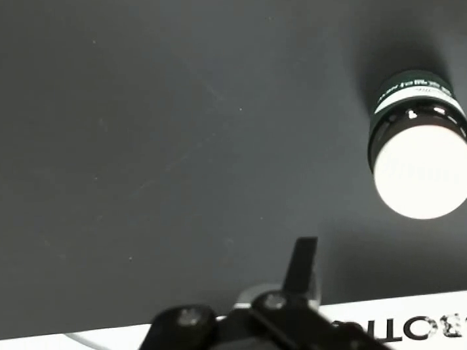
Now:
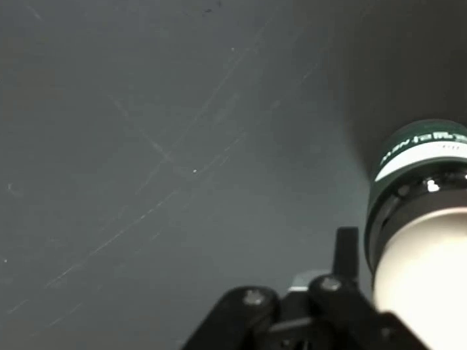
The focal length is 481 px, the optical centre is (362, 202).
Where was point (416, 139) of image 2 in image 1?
[402, 85]
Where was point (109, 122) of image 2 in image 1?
[175, 72]
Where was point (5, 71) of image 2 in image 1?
[98, 33]
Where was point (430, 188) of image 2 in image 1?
[410, 116]
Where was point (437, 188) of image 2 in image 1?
[415, 115]
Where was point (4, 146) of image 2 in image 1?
[96, 90]
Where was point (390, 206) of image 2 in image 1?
[383, 128]
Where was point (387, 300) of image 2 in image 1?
[382, 183]
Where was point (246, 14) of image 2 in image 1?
out of view
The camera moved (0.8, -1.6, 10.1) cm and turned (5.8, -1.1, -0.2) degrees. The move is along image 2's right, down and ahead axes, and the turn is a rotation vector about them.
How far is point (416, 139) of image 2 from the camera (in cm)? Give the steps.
Match in image 1: (402, 85)
Lens distortion: small
With the camera's turn undone = (402, 85) rotated by (-5.8, 1.1, 0.2) degrees = (411, 135)
Shift in x = 411 - 416 = -5 px, too small to triangulate
Depth: about 20.9 cm
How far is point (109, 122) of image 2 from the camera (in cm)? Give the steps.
Match in image 1: (175, 72)
Lens distortion: small
With the camera's turn undone = (175, 72) rotated by (-5.8, 1.1, 0.2) degrees = (190, 123)
Shift in x = 190 - 109 = 81 px
Pixels from centre = 190 - 362 = -172 px
Depth = (focal length * move right - pixels from centre * move ahead) / shift = (481 * 0.8 - (-172) * 10.1) / 81 = (384.8 - (-1737.2)) / 81 = 2122 / 81 = 26.2 cm
